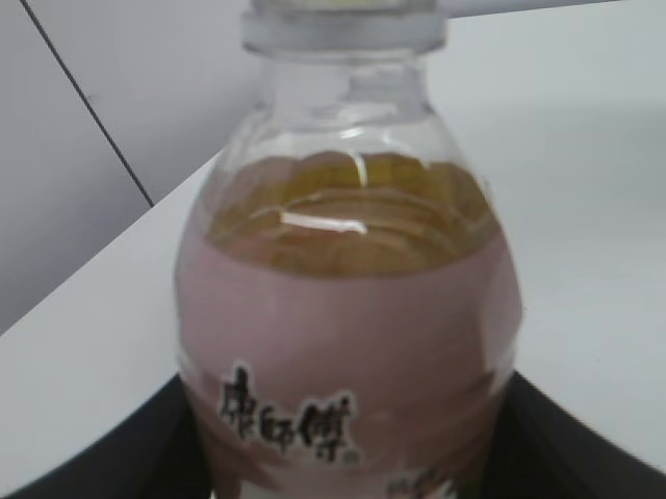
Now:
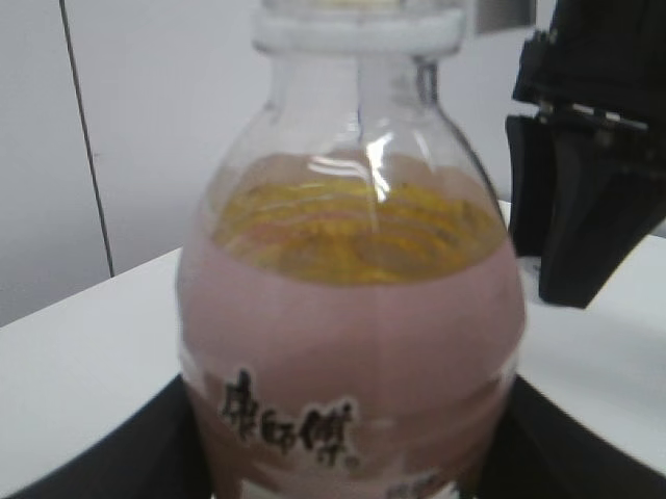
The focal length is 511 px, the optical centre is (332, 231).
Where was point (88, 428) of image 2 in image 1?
[159, 348]
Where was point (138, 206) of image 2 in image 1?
[151, 135]
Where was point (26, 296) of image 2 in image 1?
[81, 251]
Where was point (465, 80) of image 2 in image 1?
out of view
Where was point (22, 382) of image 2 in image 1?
[91, 324]
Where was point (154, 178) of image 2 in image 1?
[155, 101]
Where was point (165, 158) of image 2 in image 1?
[158, 77]
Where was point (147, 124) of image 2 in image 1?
[125, 46]
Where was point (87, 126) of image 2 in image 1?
[67, 67]
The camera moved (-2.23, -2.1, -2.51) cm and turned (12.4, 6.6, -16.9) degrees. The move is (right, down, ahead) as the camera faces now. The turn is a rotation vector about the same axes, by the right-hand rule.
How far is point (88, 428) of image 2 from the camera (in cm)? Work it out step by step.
In image 1: (159, 348)
Lens distortion: small
With the camera's turn undone = (159, 348) rotated by (-12.4, -6.6, 16.9) degrees = (29, 407)
Disparity in x = 29 - 88 = -59 px
Pixels from centre = 29 - 332 = -303 px
Depth = (focal length * move right - pixels from centre * move ahead) / disparity = (511 * (-2.23) - (-303) * (-2.51)) / (-59) = (-1139.53 - 760.53) / (-59) = -1900.06 / (-59) = 32.2 cm
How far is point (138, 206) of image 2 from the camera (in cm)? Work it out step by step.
In image 1: (151, 135)
Lens distortion: small
With the camera's turn undone = (151, 135) rotated by (-12.4, -6.6, 16.9) degrees = (109, 186)
Disparity in x = 109 - 138 = -29 px
Pixels from centre = 109 - 332 = -223 px
Depth = (focal length * move right - pixels from centre * move ahead) / disparity = (511 * (-2.23) - (-223) * (-2.51)) / (-29) = (-1139.53 - 559.73) / (-29) = -1699.26 / (-29) = 58.6 cm
